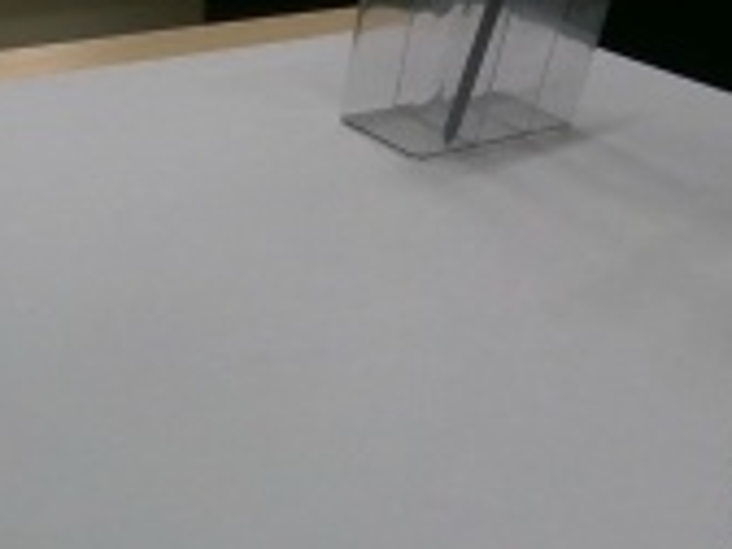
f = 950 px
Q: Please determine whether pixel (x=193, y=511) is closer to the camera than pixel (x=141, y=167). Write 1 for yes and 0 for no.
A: 1
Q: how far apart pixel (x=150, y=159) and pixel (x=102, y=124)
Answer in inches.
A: 1.7 inches
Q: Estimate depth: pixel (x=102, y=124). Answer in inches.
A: 17.4 inches
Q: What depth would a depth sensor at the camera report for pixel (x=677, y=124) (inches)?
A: 22.7 inches
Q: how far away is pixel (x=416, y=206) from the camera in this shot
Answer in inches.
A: 16.5 inches
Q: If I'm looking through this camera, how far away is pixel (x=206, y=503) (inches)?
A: 9.4 inches
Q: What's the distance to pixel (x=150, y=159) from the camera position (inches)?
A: 16.5 inches
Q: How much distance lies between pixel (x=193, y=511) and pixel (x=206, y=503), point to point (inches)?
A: 0.2 inches
